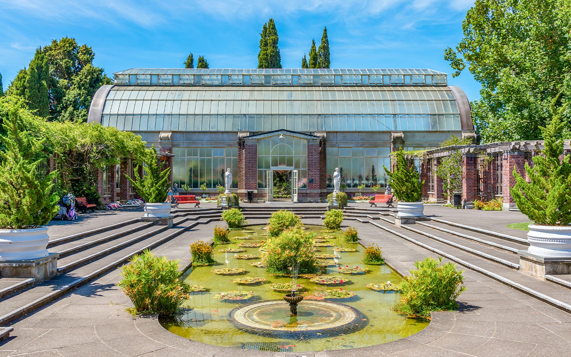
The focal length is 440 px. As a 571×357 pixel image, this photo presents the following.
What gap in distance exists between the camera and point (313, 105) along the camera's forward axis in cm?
4025

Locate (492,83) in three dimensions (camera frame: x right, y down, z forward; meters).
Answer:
(14.83, -6.84, 31.27)

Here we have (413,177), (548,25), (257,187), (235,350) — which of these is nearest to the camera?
(235,350)

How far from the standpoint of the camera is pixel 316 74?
144 ft

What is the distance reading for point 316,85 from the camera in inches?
1697

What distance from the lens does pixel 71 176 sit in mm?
26344

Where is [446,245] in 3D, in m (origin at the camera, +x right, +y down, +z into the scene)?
(5.31, 2.21, 14.37)

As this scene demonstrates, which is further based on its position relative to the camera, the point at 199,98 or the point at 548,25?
the point at 199,98

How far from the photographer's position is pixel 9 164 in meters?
9.44

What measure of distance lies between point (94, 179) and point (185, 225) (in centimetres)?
910

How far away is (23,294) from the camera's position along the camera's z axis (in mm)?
8125

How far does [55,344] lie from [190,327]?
195cm

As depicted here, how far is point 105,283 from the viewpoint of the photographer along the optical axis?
9.66 m

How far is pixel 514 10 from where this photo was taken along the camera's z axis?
29.6m

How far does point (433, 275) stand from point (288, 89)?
36.1 m

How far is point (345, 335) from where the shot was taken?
6.68m

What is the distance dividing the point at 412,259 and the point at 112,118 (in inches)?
1338

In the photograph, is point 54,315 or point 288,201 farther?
point 288,201

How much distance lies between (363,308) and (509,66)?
84.8ft

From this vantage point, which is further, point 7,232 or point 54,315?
point 7,232

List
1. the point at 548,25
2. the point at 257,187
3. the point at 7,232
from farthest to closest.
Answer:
the point at 257,187 → the point at 548,25 → the point at 7,232

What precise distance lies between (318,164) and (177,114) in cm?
1381

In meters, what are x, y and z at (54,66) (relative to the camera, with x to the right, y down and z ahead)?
(-28.42, -13.78, 53.78)
